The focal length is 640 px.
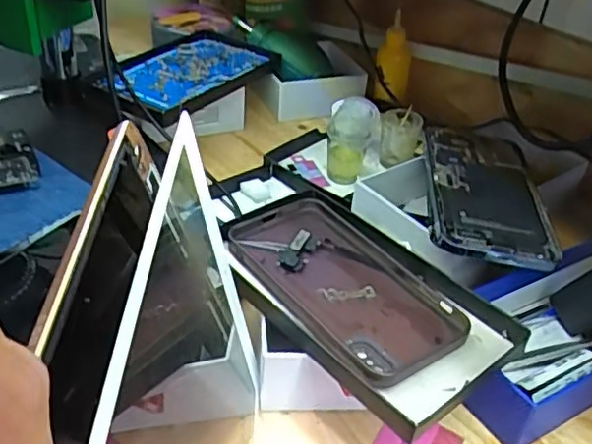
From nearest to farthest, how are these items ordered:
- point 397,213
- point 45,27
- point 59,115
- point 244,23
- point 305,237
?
point 305,237
point 397,213
point 45,27
point 59,115
point 244,23

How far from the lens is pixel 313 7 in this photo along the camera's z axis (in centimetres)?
67.9

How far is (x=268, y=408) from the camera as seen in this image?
35.6 centimetres

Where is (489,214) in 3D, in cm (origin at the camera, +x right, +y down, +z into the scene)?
(12.8, -0.5, 41.9)

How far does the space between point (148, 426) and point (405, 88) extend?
1.380 ft

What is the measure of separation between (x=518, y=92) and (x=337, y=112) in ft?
0.56

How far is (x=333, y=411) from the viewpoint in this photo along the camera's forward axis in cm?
36.1

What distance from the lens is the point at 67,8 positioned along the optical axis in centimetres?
48.6

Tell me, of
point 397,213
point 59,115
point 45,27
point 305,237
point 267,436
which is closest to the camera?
point 267,436

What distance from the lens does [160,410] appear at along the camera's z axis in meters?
0.36

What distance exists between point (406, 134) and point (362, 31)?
14.3 centimetres

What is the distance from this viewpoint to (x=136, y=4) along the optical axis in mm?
855

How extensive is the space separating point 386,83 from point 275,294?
1.086ft

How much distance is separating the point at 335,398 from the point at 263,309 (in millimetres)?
65

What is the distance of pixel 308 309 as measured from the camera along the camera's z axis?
1.162 ft

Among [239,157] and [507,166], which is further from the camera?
[239,157]

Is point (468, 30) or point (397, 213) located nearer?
point (397, 213)

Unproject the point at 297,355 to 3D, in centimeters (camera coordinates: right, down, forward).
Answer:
(0.1, 7.0, 33.4)

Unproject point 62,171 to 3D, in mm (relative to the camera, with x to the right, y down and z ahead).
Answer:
(-176, -38, 479)

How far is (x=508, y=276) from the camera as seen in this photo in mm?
407

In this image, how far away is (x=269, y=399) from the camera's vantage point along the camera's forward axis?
353mm

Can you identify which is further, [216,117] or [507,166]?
[216,117]

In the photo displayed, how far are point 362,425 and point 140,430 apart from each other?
0.425 feet
